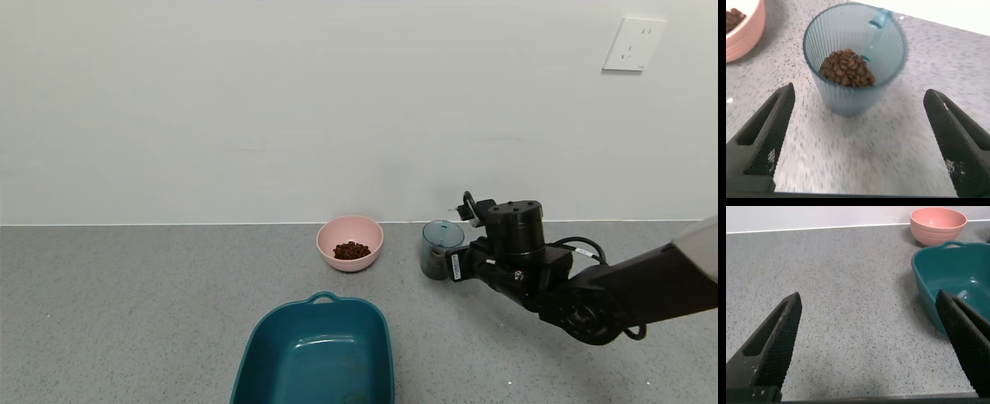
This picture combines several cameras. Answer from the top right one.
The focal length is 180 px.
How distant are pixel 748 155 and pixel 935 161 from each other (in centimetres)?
21.8

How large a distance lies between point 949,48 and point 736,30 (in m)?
0.295

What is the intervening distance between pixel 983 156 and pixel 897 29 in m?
0.123

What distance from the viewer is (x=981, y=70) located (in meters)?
0.284

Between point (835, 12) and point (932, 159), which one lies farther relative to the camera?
point (932, 159)

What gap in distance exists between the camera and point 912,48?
285 mm

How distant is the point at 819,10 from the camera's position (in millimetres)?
292

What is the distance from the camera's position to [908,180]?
0.215m

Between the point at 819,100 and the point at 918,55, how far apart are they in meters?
0.166

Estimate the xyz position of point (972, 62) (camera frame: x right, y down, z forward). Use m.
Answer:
(0.175, -0.056, 0.287)

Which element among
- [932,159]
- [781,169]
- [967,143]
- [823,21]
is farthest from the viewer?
[932,159]

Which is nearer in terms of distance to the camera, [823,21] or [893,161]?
[823,21]

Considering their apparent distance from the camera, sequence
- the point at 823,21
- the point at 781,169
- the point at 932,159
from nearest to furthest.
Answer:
the point at 823,21, the point at 781,169, the point at 932,159

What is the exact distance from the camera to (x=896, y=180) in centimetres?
21.3

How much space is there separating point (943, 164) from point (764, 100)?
0.794 ft

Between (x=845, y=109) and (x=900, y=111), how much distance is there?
85mm

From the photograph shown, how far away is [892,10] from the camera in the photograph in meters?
0.309

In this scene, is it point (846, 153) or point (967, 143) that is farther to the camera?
point (846, 153)

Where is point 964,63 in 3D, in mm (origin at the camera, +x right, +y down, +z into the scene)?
(163, -54, 285)

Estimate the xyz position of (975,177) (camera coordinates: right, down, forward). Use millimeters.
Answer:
(49, 33, 77)

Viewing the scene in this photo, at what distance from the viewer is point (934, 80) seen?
0.268 metres

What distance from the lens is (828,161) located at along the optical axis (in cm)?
21.1

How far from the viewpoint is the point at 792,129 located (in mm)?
218
